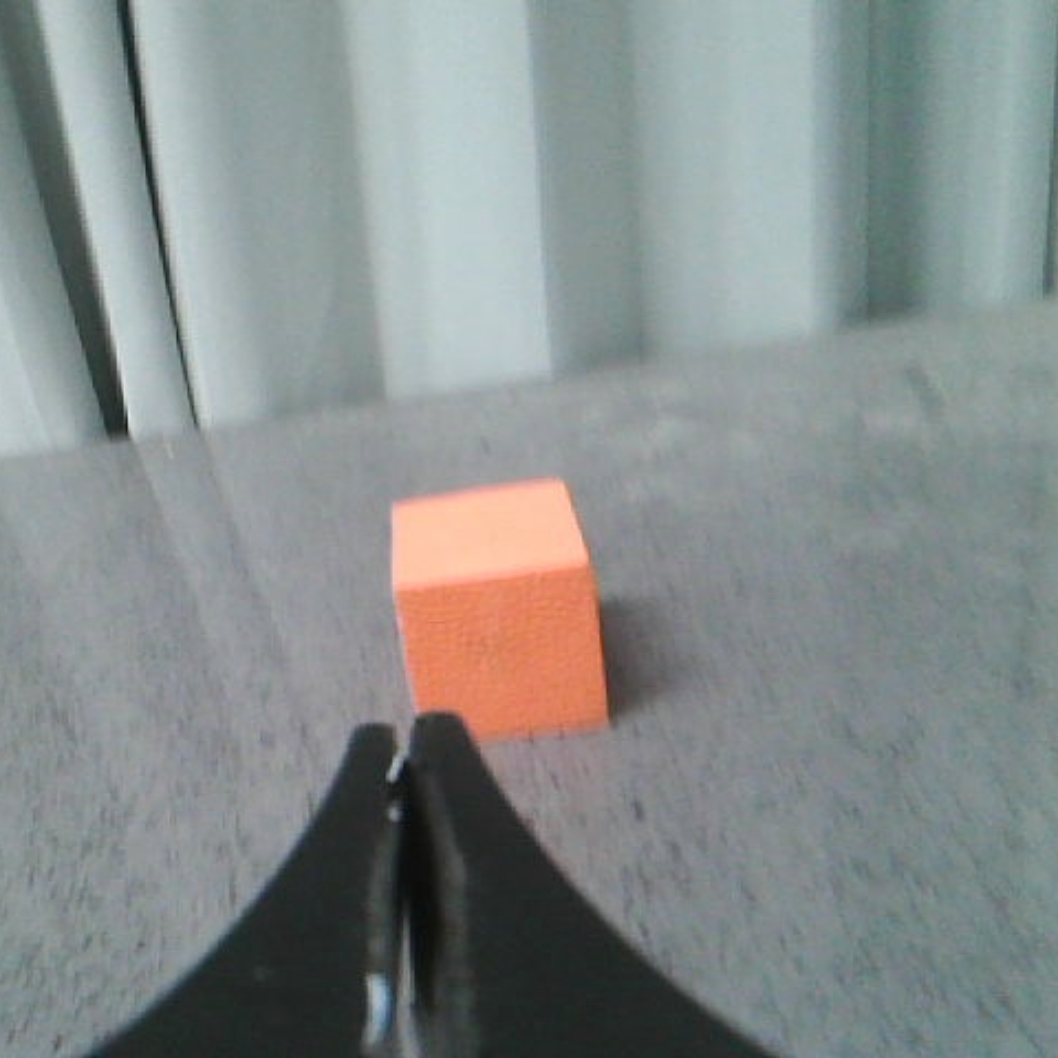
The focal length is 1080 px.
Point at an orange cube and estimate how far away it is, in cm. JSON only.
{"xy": [490, 563], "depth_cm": 32.7}
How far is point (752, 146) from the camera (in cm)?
61.8
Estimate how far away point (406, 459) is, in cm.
59.4
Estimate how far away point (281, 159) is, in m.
0.631
